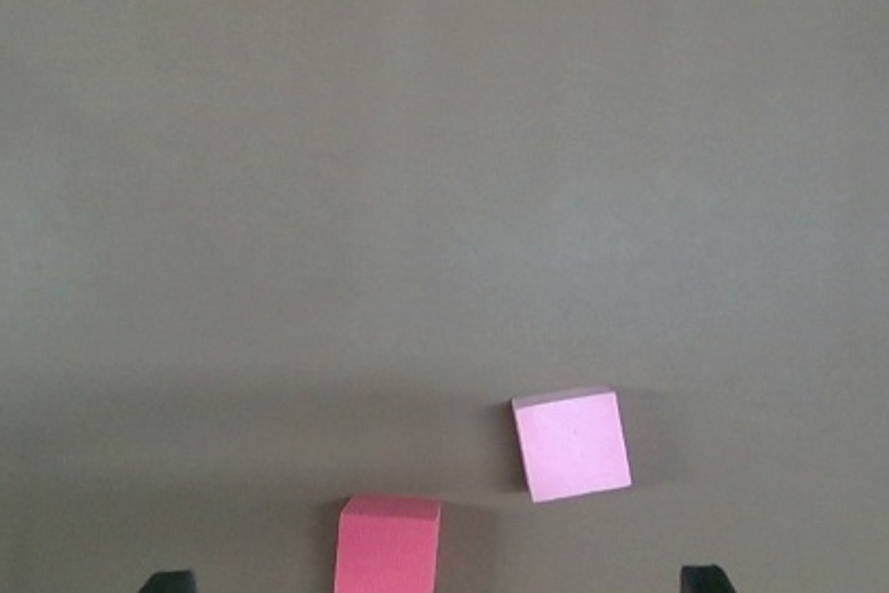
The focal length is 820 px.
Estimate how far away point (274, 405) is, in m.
0.563
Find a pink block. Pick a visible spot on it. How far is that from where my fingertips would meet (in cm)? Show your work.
Where the fingertips would meet: at (442, 579), depth ≈ 16.4 cm
Pink block: at (390, 532), depth ≈ 50.2 cm
Ahead = object depth - fingertip depth = 50.2 - 16.4 = 33.8 cm
Right of the fingertips ≈ -5.4 cm
Down from the fingertips ≈ 9.5 cm
Total distance = √(ahead² + right² + down²) = √(33.8² + (-5.4)² + 9.5²) = 35.5 cm
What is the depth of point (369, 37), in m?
0.571
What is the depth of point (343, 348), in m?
0.565
